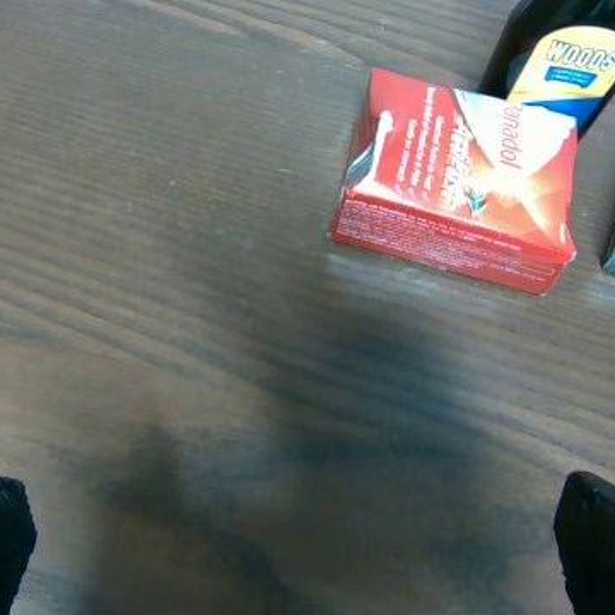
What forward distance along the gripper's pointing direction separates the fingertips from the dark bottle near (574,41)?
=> 15.4 cm in the pointing direction.
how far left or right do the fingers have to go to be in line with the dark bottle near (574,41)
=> Probably 10.8 cm right.
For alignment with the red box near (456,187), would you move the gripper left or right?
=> Right, I think.
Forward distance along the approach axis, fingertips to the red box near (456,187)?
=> Estimated 12.8 cm.
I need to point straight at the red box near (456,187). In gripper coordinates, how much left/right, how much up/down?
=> Shift 6.4 cm right and 2.4 cm up.
